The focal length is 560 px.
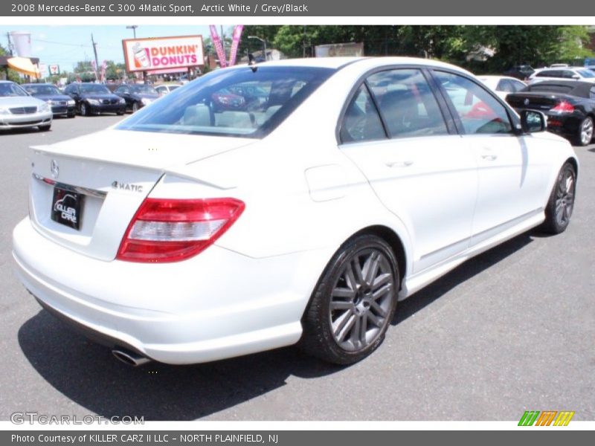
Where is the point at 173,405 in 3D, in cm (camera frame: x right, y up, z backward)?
(-63, -93, -284)

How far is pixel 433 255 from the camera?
3.65 m

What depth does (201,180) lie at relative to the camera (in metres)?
2.41

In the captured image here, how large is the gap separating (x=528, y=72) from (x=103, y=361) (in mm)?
35181

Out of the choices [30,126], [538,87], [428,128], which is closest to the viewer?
[428,128]

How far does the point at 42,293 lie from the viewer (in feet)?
9.21

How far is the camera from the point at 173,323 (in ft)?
7.82

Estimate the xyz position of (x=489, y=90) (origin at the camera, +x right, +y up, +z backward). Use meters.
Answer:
(1.53, 1.06, -4.45)

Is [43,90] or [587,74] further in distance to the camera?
[587,74]

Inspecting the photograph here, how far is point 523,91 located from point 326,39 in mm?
46154

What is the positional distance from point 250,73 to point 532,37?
38843mm

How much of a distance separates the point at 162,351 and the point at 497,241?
2978 millimetres

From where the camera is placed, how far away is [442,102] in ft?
12.6

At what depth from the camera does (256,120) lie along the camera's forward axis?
2.96 metres

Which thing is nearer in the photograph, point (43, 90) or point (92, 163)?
point (92, 163)

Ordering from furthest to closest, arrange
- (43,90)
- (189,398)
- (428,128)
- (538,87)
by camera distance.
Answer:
(43,90) → (538,87) → (428,128) → (189,398)

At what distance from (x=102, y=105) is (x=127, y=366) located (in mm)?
22262

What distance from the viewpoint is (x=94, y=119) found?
22.4 m

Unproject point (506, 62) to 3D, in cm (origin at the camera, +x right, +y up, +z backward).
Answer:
(1450, 1115, -3862)

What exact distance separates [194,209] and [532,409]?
1.93m

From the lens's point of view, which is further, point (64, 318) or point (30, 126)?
point (30, 126)

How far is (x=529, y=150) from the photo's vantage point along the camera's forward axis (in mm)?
4645

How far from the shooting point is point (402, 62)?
367cm
